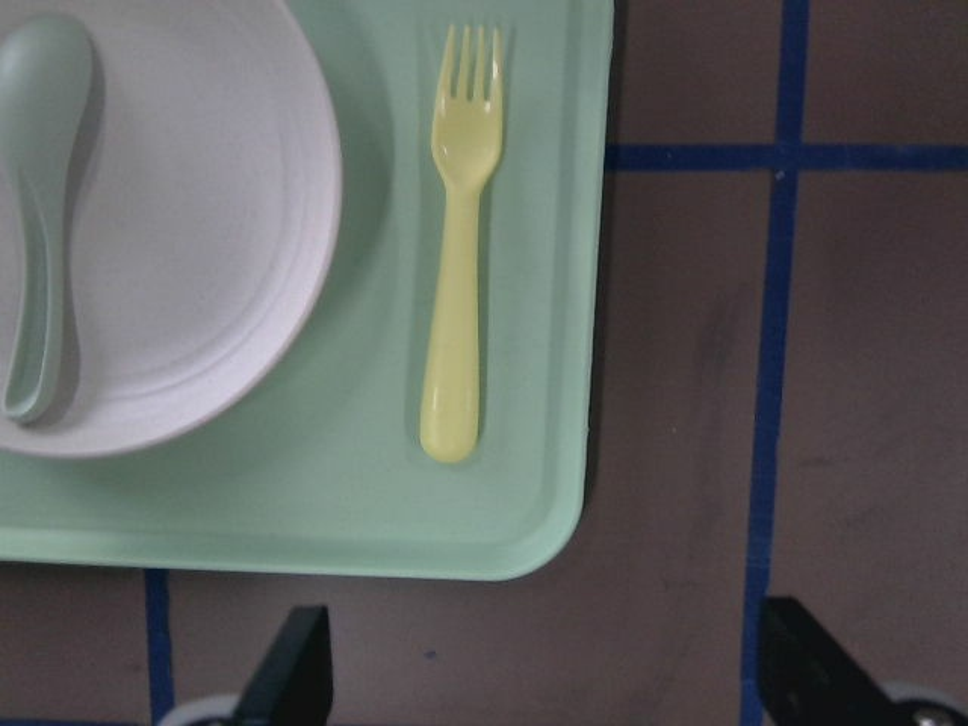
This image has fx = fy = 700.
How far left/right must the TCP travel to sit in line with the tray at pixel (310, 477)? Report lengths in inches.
Close to 3.2 in left.
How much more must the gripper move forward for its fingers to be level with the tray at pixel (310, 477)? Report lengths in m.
0.115 m from the fingertips.
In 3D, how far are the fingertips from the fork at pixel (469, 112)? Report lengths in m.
The fingertips are 0.177 m from the fork at pixel (469, 112).
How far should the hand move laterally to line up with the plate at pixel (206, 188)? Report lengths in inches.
It's 4.5 in left.
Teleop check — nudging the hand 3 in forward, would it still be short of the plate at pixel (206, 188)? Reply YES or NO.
YES
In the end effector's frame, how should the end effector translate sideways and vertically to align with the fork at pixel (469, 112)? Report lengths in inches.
To line the gripper up with the fork at pixel (469, 112) in its own frame, it should move 0.8 in left and 5.5 in up.
